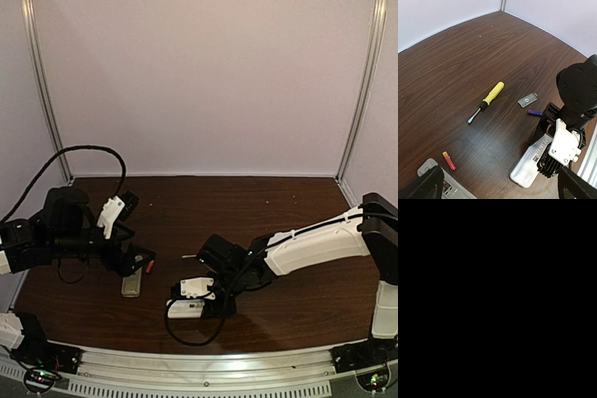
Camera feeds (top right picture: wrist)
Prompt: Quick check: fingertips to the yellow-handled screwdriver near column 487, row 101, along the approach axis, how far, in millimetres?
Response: about 251mm

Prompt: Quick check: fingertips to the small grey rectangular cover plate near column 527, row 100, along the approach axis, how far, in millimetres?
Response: about 286mm

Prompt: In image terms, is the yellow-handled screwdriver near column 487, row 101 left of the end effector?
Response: yes

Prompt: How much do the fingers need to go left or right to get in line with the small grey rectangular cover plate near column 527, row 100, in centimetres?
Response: right: 7.4cm

